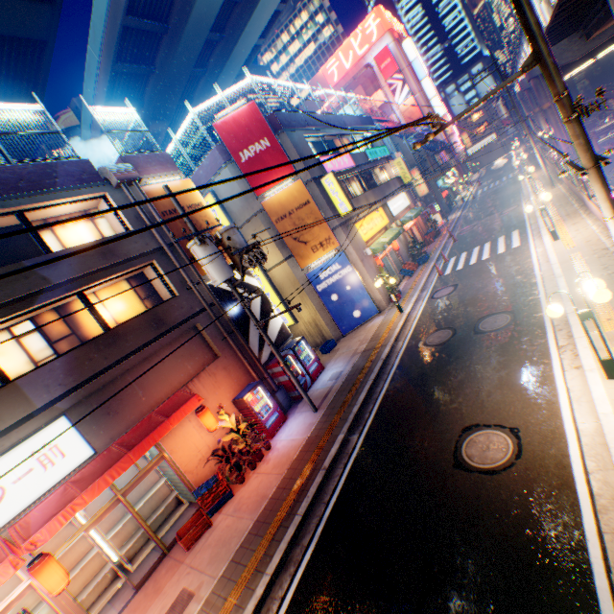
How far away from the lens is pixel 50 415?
8.48 m

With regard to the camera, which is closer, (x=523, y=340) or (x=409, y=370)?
(x=523, y=340)

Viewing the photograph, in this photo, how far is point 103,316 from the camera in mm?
10359

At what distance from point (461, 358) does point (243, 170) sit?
1409cm

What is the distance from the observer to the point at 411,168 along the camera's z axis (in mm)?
39281

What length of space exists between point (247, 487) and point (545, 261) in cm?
1473

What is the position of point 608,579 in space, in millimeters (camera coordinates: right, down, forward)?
(3993, 3612, 4062)

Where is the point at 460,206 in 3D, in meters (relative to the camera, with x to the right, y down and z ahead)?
(18.86, -12.28, 37.59)

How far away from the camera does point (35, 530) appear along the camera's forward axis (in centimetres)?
716

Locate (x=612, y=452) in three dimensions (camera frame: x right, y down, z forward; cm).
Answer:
(513, 244, 515)

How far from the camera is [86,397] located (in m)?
9.41

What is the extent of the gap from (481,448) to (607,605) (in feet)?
9.99

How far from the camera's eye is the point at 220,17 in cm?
2433

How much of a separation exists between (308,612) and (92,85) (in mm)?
35626

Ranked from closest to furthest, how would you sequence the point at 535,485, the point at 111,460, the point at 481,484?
the point at 535,485
the point at 481,484
the point at 111,460

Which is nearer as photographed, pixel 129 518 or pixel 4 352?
pixel 4 352

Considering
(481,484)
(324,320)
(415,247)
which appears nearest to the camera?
(481,484)

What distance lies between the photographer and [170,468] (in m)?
11.0

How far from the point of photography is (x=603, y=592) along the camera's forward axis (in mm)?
3992

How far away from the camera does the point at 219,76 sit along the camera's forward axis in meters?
28.2

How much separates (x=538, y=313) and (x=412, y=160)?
34.9 metres

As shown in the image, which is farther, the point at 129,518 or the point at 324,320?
the point at 324,320

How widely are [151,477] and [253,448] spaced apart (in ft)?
12.8
